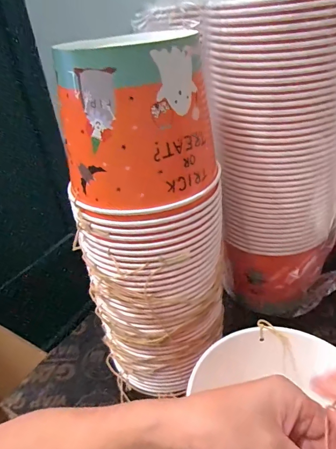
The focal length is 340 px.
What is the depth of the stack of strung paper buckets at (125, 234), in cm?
39.8
